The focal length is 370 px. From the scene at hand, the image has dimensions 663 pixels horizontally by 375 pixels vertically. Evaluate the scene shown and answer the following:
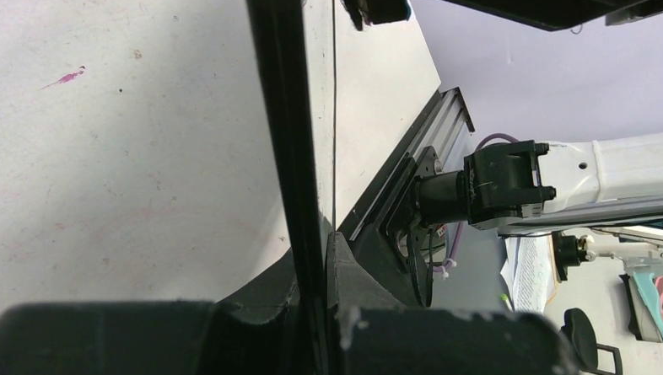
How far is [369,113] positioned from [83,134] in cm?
29.2

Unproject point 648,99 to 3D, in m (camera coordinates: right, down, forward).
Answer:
(0.481, -0.133, 0.544)

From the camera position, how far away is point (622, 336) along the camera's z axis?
2.025 m

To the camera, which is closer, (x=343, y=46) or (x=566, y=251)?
(x=343, y=46)

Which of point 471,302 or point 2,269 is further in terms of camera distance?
point 471,302

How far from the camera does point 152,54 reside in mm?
229

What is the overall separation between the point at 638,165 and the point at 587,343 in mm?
1968

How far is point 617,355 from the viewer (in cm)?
188.0

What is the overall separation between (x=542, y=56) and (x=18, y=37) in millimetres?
647

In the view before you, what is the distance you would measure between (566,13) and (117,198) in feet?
0.721

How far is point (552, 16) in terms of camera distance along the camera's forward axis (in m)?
0.125

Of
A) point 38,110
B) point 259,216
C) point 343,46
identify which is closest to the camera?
point 38,110

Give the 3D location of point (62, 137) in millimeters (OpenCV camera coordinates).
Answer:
(-135, -25, 184)

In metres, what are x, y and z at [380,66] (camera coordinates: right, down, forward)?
(0.062, -0.151, 0.462)

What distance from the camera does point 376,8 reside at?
0.127 metres

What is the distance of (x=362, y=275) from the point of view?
0.314 ft

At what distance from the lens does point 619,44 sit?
1.721 feet

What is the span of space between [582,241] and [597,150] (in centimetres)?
112.8

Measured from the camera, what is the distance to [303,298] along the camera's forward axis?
0.083 m

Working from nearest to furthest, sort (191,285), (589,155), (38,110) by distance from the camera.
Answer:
(38,110), (191,285), (589,155)

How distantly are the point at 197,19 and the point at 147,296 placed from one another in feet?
0.617

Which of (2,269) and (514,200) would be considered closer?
(2,269)

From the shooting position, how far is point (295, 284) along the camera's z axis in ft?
0.288
